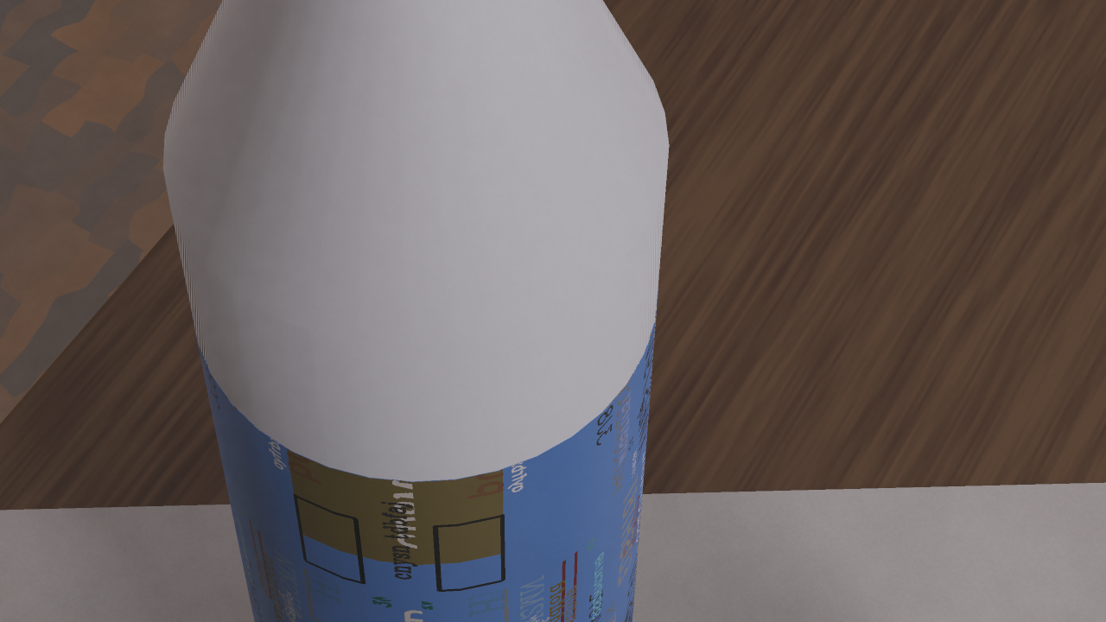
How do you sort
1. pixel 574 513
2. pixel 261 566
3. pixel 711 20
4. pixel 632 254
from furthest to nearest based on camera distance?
pixel 711 20
pixel 261 566
pixel 574 513
pixel 632 254

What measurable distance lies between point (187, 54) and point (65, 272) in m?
0.239

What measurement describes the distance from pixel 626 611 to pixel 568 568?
5.0cm

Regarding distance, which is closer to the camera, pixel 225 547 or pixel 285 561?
pixel 285 561

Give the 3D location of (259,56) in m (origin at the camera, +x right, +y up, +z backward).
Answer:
(-0.040, 0.034, -0.304)

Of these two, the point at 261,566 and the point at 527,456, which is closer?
the point at 527,456

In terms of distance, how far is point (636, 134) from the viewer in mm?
326

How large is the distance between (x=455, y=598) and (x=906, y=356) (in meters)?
0.200

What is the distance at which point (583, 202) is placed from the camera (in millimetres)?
316

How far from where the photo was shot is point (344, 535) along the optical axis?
36.2 cm

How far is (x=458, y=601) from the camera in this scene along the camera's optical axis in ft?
1.235

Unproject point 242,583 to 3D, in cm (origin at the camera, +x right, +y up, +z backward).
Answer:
(-7.0, -6.1, -50.5)

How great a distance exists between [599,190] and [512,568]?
8.2 centimetres

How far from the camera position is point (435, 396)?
0.327m

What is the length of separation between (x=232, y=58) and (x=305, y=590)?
112mm

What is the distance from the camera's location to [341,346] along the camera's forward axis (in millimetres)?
319

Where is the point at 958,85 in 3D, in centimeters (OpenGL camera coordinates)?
(10.7, 6.0, -59.6)

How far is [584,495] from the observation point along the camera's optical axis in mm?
369

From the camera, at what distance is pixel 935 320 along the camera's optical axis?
1.806ft

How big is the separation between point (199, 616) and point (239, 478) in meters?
0.134

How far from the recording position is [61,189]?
1.781 m

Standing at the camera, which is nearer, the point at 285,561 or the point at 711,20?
the point at 285,561

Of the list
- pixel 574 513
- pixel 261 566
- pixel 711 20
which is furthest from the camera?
pixel 711 20
